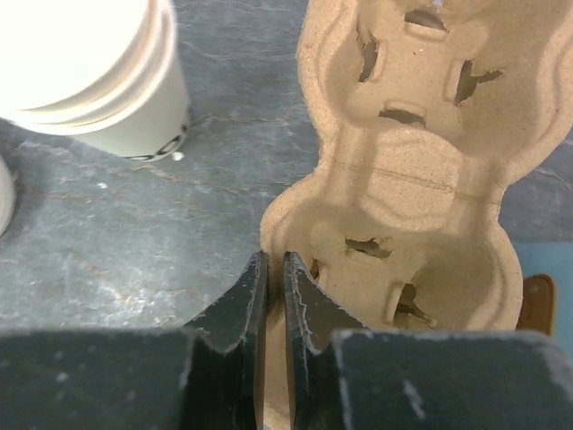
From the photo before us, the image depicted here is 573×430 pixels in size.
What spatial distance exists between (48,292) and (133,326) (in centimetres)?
6.2

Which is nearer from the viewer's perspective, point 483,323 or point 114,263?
point 483,323

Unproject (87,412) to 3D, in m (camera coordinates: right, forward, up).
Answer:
(-0.015, 0.029, -0.015)

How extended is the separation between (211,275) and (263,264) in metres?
0.146

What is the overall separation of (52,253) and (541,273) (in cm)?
29.1

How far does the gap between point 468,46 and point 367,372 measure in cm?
18.5

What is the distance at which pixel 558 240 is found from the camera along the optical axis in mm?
283

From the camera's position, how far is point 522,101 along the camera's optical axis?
0.510 ft

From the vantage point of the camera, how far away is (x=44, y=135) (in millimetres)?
265

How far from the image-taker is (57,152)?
0.867 feet

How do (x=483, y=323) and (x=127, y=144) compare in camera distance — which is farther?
(x=127, y=144)

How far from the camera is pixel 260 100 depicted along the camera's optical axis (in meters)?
0.278

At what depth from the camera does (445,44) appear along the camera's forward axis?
17.8 centimetres

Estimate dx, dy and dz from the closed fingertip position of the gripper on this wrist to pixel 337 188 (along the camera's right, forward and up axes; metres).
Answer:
(0.024, 0.001, 0.028)

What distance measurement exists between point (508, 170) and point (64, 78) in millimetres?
163

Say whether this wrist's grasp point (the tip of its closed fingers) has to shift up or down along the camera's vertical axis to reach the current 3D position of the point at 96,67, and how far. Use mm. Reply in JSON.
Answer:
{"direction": "up", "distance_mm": 66}

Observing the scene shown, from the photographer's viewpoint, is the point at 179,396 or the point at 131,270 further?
the point at 131,270

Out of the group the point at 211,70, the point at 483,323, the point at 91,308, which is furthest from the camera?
the point at 211,70

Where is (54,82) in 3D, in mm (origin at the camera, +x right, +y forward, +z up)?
(-77, 126, 44)

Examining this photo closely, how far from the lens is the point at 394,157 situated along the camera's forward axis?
0.147 meters

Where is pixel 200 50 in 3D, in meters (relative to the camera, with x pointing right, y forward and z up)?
(-0.063, 0.278, 0.119)

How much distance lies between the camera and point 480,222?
15.0 centimetres

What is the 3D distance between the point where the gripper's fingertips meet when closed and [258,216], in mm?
122

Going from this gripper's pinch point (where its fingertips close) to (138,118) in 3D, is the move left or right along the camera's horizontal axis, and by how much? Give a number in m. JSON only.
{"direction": "left", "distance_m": 0.062}

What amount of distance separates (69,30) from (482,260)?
17.1cm

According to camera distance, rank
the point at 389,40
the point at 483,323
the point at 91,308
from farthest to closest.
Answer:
the point at 91,308 > the point at 389,40 > the point at 483,323

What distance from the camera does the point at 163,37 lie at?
155mm
